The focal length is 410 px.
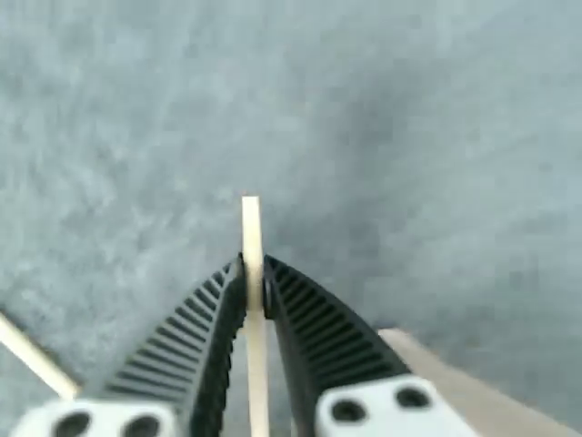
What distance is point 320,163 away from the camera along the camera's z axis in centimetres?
18.7

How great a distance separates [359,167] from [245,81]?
6.5 cm

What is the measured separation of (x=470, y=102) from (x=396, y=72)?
0.044 m

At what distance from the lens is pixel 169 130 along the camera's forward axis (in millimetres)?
168

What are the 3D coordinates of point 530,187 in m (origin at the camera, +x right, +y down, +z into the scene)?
(0.129, -0.018, 0.221)

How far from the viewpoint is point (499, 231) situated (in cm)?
21.8

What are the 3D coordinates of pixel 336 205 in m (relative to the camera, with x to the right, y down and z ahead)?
(0.022, -0.007, 0.191)

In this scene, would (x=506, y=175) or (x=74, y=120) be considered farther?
(x=506, y=175)

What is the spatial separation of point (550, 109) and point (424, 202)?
91mm

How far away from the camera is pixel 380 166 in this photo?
196 mm

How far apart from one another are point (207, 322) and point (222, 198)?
84 mm

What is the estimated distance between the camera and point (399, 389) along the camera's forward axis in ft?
0.253

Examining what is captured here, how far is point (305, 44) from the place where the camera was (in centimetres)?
18.1

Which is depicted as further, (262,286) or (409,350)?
(409,350)

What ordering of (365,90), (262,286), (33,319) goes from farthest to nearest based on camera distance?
(365,90) > (33,319) > (262,286)

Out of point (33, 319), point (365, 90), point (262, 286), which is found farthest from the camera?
point (365, 90)

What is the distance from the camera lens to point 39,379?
158 mm

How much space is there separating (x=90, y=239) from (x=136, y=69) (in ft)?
0.227

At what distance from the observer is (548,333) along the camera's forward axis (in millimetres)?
227

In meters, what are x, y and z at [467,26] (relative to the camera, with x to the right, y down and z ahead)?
(0.088, -0.095, 0.204)

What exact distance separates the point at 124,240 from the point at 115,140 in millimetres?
40

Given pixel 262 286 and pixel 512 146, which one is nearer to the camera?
pixel 262 286

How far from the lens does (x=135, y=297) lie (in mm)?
167
